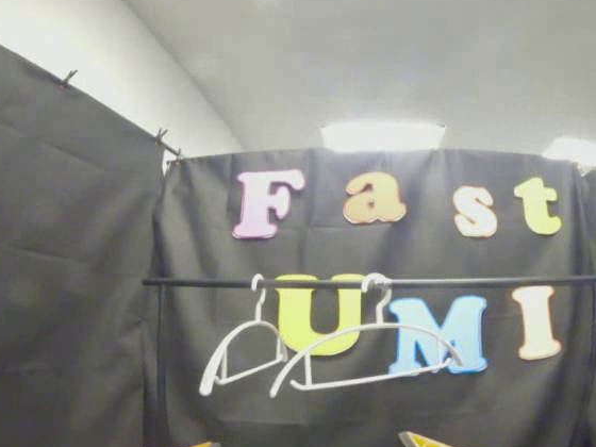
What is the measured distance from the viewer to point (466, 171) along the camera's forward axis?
1.203 m

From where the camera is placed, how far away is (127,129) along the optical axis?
138.6 cm

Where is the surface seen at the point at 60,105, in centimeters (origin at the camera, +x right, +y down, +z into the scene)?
(-91.4, -56.2, 101.1)

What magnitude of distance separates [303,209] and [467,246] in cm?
63.0

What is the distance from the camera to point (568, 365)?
2.731ft

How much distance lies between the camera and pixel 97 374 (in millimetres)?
881

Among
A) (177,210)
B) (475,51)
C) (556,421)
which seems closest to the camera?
(556,421)

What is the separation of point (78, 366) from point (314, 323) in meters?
0.829

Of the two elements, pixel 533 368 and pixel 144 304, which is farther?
pixel 144 304

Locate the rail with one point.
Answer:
(479, 283)

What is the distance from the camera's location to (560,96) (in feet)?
6.419

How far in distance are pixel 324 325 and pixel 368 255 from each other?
0.317 meters

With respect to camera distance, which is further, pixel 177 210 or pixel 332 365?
pixel 177 210

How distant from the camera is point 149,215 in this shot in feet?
4.512

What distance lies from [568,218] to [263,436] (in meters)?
1.415

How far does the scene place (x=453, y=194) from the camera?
118.5 centimetres

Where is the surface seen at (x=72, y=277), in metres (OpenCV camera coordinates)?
(-0.745, 0.171, 0.932)

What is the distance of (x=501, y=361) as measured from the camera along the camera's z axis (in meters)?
0.918
